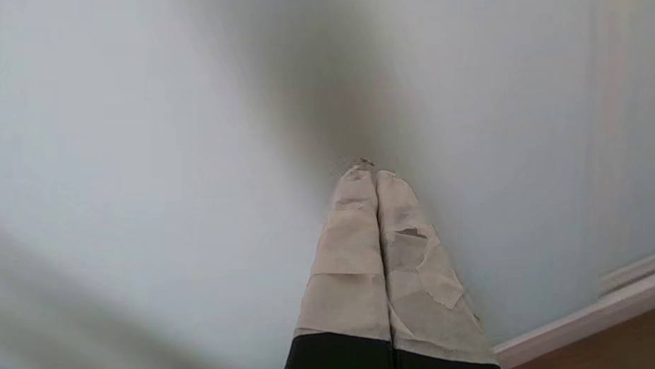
Prompt: In this picture, how far from the camera is the sliding wardrobe door at pixel column 88, row 94?
[A] 269 millimetres
[B] 377 millimetres
Response: B

Prompt: How much distance separates the camera from the spot at column 640, row 128?
[A] 496 millimetres
[B] 260 millimetres
[C] 943 millimetres
Response: A

Prompt: For this image, determine the depth of the spot at column 279, row 91.
[A] 584 millimetres
[B] 401 millimetres
Response: B

Prompt: depth check: the spot at column 103, row 106 beyond the spot at column 37, row 328?
[A] No
[B] Yes
Response: A

Prompt: From the camera's point of view, how much farther is the spot at column 549, row 253 than the spot at column 281, row 20?
[A] 239 millimetres
[B] 584 millimetres
[C] 374 millimetres
[D] 913 millimetres
Response: A

Prompt: What's the z-distance of the spot at column 482, row 139 from the camera?
[A] 467 millimetres
[B] 223 millimetres
[C] 975 millimetres
[D] 107 millimetres
Response: A

